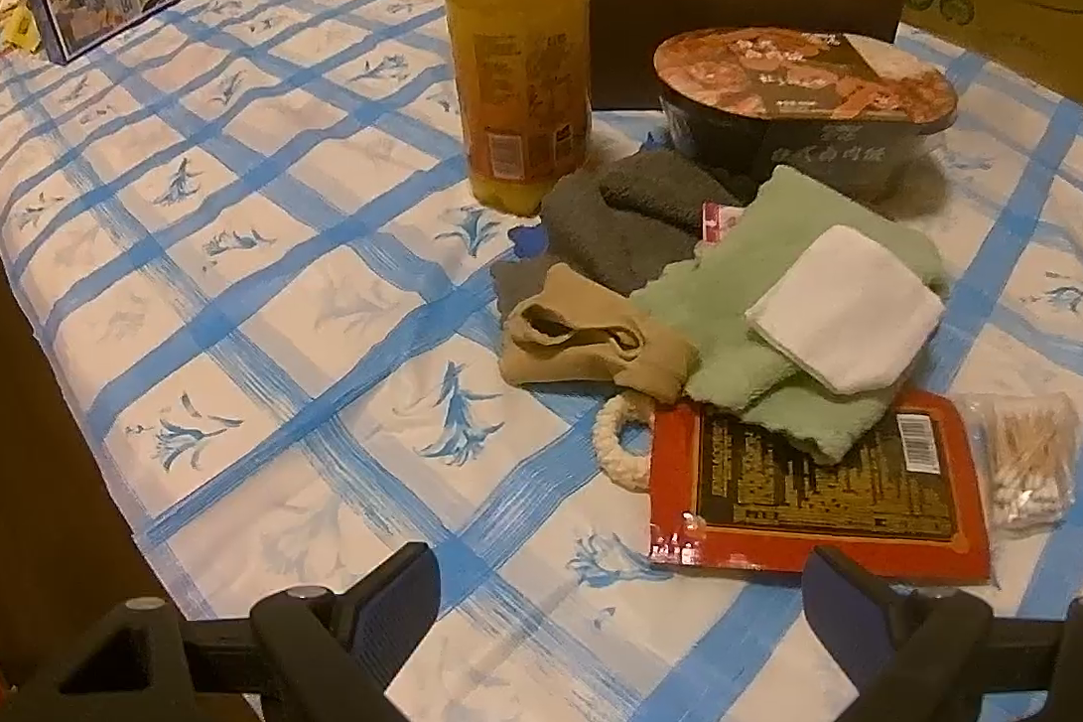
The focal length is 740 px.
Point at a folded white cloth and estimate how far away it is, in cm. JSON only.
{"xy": [846, 316], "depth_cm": 33.9}
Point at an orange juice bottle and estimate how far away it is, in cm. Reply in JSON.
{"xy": [515, 16], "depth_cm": 37.5}
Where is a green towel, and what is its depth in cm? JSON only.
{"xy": [708, 302], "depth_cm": 36.5}
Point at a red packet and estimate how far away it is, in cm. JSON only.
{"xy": [826, 488], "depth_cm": 32.6}
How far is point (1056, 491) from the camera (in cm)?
32.5
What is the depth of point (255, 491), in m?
0.332
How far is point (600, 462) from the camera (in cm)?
34.6
